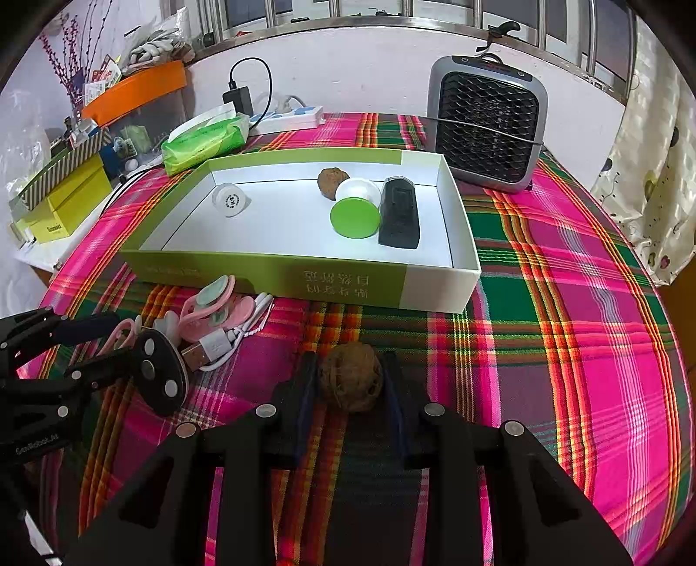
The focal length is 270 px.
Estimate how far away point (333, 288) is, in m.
0.14
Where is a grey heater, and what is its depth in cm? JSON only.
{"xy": [489, 107], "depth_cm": 16.8}
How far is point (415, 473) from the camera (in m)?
0.09
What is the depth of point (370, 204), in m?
0.16
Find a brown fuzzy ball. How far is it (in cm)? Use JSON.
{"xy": [351, 380], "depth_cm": 10.0}
